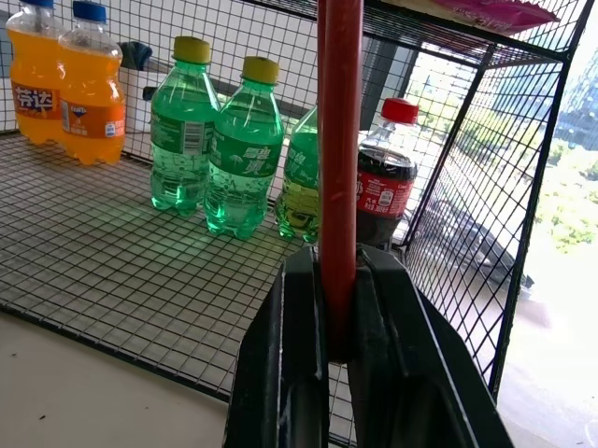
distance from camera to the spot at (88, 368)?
19.9cm.

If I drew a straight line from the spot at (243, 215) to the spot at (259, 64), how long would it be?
12.9cm.

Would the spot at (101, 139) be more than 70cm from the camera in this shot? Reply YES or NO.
NO.

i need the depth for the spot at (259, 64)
29.5cm.

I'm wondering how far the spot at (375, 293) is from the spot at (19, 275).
26.3cm.

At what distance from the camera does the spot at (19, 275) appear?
24.3cm.

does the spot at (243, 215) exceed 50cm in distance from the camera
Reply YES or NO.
NO.

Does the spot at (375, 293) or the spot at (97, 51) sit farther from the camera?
The spot at (97, 51).

